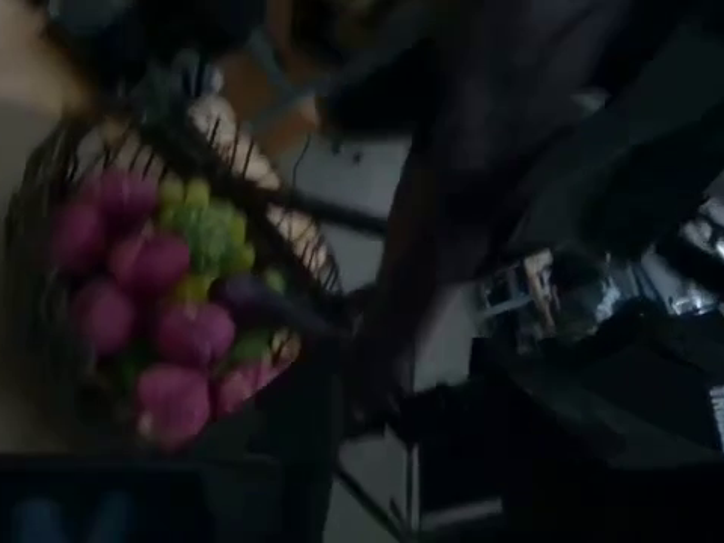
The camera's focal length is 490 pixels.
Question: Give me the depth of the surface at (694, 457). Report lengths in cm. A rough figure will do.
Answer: It's roughly 6 centimetres from the lens.

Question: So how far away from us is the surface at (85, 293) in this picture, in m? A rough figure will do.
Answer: Approximately 0.29 metres.

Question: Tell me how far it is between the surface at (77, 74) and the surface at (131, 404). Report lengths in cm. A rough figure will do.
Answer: Best guess: 33 centimetres.

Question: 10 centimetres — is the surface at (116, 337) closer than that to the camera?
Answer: no

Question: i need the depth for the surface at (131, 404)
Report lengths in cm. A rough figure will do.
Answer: About 29 centimetres.

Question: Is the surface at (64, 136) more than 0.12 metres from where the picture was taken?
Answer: yes

